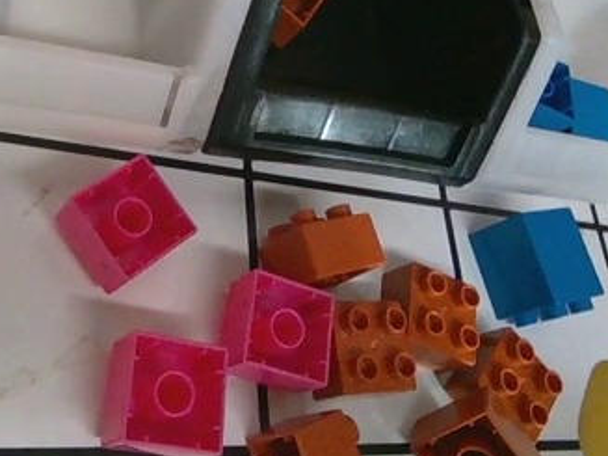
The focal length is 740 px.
Which would survive longer if the image were gradually cropped from the left: the blue brick at 532,255 or the orange brick at 370,362? Answer: The blue brick
Sliding the blue brick at 532,255 toward the pink brick at 123,222? Push it left or right, as the camera sees it? Answer: Left
If the gripper was sweeping leftward in the camera view to line up with the orange brick at 370,362 and stopped now, which describes its error, stopped short or overshot? Answer: Overshot
Which is safer from a crop that removes the top part of the photo, the orange brick at 370,362 or the blue brick at 532,255? Answer: The orange brick
